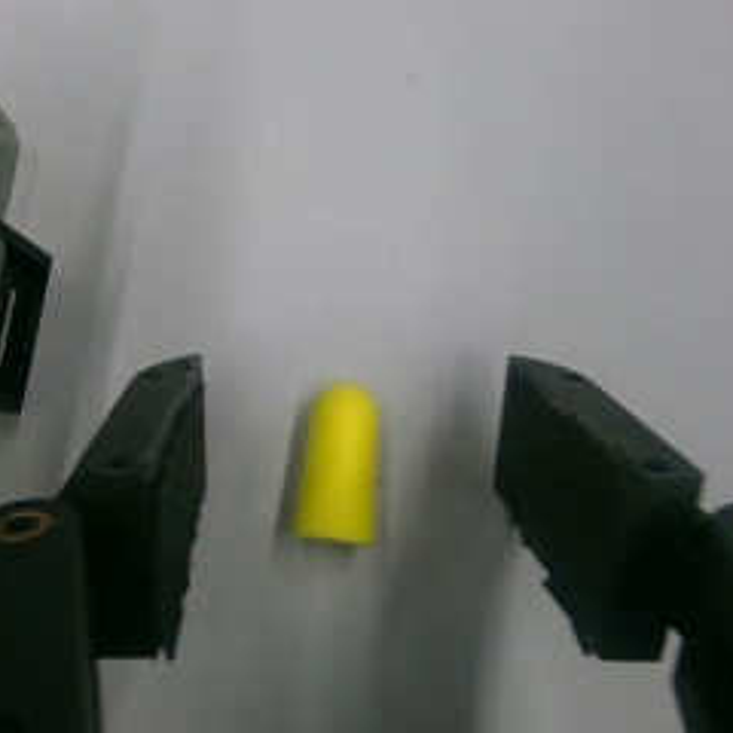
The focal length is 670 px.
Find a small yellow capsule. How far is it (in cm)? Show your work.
Location: (337, 471)
Edges: (335, 540), (342, 385)
Apparent size = √((342 − 335)² + (540 − 385)²) = 155 px
True size ≈ 2.4 cm
Depth = focal length × true size ÷ apparent size = 670 × 2.4 ÷ 155 = 10.4 cm
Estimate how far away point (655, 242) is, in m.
0.12
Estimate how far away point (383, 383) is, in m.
0.12
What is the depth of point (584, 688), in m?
0.11
